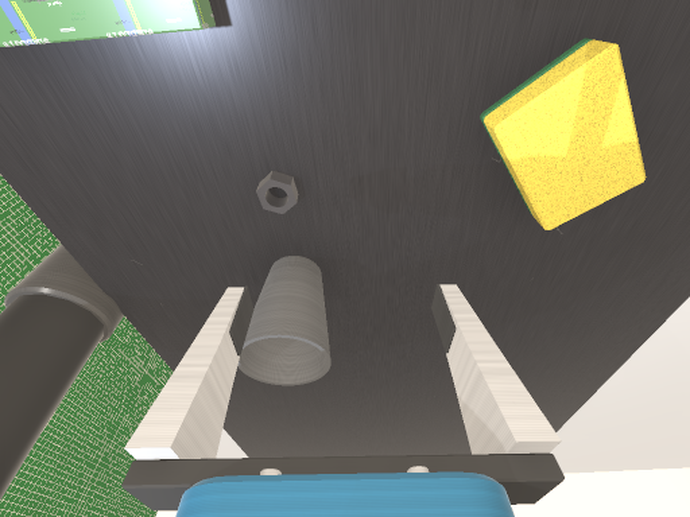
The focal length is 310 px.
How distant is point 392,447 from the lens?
0.613 m

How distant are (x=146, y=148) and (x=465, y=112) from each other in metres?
0.216

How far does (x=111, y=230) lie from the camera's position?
10.08 inches

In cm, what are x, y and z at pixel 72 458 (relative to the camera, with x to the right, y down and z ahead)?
(-51.7, 37.9, 58.4)

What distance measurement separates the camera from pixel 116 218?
0.815ft

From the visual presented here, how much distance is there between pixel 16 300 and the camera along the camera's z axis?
0.271 meters

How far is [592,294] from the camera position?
32.1 centimetres

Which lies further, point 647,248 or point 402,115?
point 647,248

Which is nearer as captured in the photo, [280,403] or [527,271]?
[527,271]

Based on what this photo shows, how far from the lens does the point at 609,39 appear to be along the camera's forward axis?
176 mm

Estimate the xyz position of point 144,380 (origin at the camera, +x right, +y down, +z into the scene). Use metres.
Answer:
(-0.514, 0.313, 0.792)

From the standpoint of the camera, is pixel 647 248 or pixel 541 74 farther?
pixel 647 248

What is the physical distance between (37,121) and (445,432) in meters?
0.670

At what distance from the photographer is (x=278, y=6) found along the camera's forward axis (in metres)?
0.163

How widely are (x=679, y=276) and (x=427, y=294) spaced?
9.77 inches

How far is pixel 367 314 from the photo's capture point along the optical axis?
1.099 ft

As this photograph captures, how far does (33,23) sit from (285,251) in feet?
0.627
